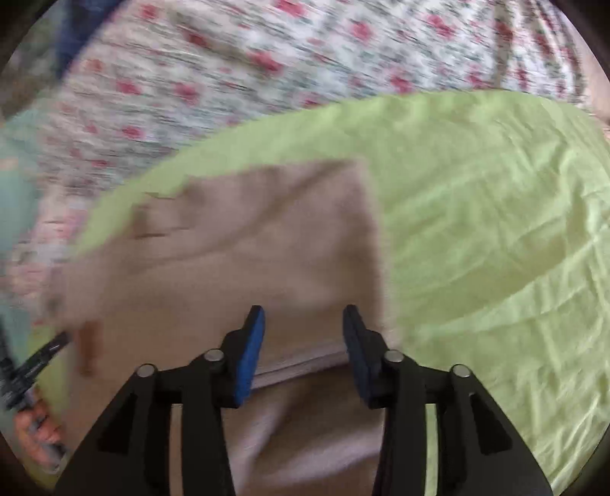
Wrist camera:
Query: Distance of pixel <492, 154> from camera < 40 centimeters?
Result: yes
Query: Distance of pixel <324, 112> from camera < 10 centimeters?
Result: no
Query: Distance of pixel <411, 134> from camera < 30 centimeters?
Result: yes
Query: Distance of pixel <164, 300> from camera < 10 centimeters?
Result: no
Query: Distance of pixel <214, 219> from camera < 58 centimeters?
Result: yes
